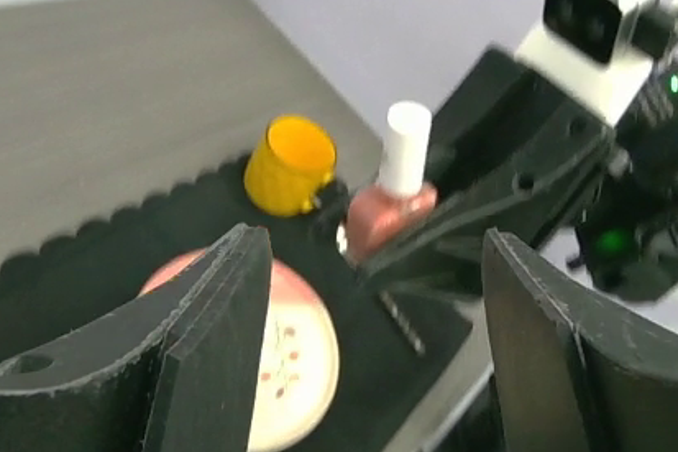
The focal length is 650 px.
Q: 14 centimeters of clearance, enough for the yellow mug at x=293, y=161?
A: Yes.
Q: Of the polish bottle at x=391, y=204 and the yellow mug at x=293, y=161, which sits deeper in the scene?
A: yellow mug
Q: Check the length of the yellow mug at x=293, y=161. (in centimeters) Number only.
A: 11.9
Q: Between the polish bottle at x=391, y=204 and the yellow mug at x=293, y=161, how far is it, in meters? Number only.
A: 0.525
